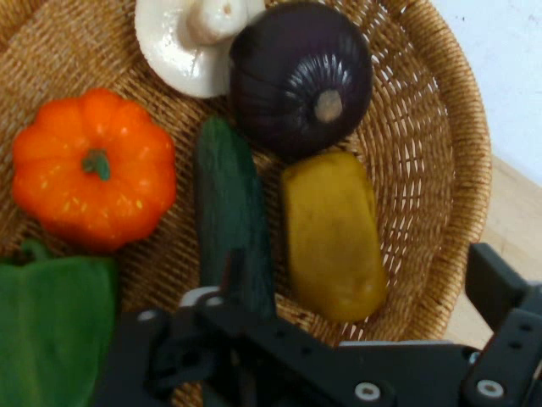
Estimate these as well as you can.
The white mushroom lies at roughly 0.293 meters from the camera.
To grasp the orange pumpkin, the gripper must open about 0.078 meters.
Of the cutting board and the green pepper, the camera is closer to the green pepper.
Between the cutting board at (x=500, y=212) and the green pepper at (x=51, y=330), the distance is 0.276 meters.
